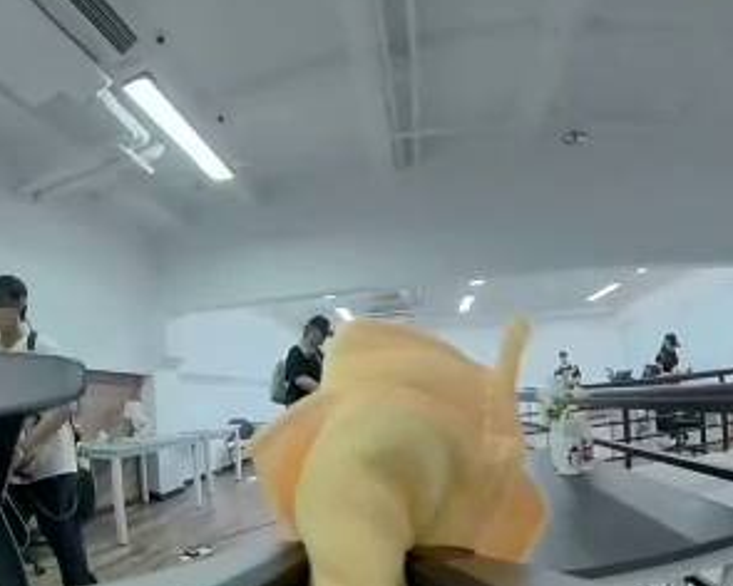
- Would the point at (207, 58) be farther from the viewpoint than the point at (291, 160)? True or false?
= false
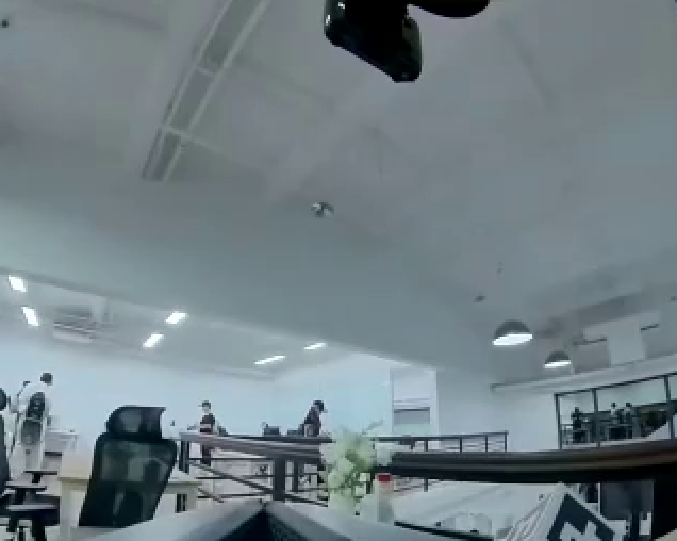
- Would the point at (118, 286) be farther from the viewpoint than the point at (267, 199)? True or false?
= false
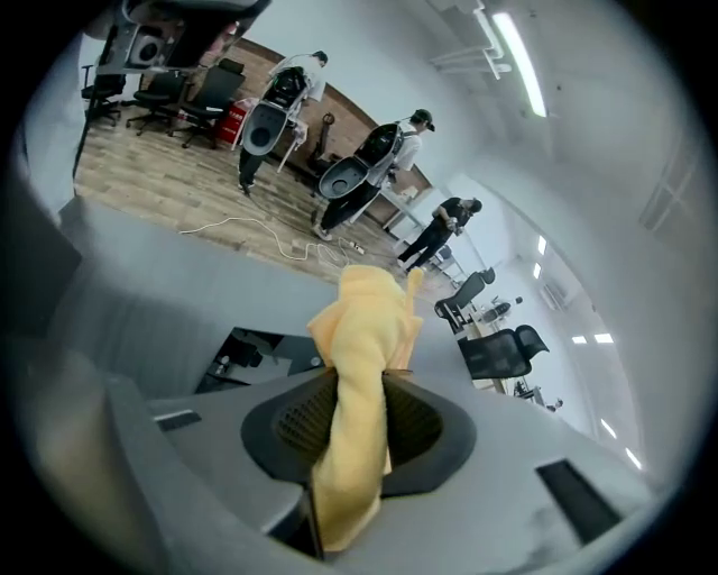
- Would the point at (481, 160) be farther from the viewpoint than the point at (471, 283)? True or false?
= true
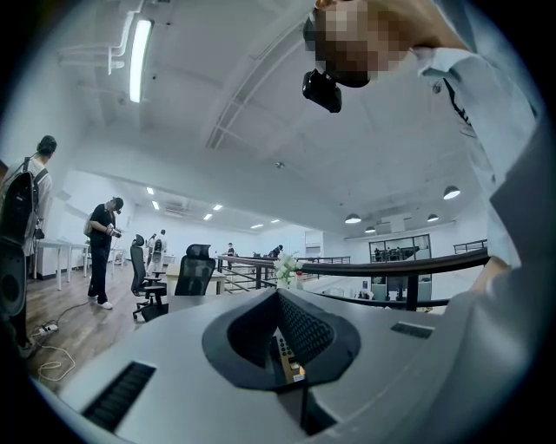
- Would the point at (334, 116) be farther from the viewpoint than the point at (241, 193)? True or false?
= false
